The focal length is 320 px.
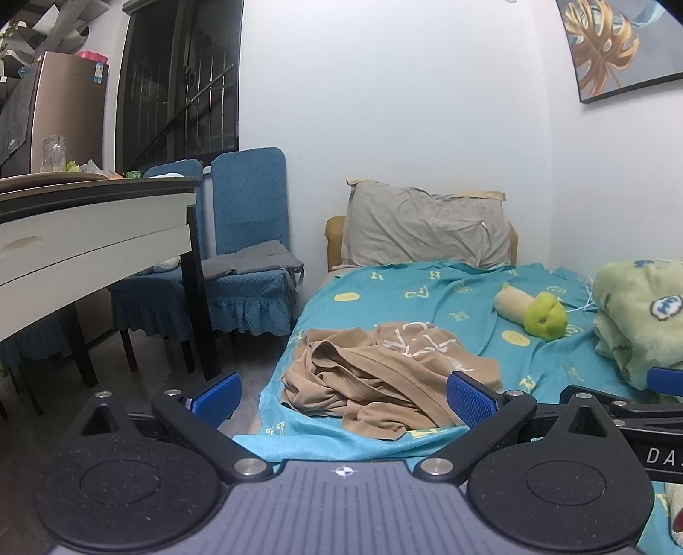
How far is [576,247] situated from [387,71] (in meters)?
1.169

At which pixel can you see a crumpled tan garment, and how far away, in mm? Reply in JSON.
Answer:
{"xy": [384, 376], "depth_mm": 405}

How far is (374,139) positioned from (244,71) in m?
0.755

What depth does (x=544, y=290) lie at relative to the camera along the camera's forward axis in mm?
905

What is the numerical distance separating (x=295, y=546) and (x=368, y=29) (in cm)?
170.2

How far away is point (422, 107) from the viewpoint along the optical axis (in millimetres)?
1221

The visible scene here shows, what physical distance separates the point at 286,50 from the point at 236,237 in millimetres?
968

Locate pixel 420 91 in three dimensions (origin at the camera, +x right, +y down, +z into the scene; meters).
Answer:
(0.346, -0.938, 1.197)

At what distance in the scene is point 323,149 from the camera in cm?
132.6

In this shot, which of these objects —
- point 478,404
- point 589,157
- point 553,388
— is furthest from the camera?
point 589,157

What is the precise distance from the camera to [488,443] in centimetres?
6.7

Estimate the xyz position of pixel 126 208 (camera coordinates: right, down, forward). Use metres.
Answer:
(-0.426, -0.176, 0.499)

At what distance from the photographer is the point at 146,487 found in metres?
0.045

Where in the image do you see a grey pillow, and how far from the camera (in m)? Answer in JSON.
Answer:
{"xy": [427, 226], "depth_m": 1.161}

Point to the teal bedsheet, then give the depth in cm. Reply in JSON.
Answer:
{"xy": [427, 299], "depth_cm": 82.9}

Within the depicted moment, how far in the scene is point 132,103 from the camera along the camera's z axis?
1402 mm

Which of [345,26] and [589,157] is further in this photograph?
[345,26]

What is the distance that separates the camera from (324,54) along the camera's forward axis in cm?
117.7

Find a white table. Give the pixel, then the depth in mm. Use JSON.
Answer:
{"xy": [86, 238], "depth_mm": 405}

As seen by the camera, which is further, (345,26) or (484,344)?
(345,26)

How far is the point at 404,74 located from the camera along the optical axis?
1176 millimetres
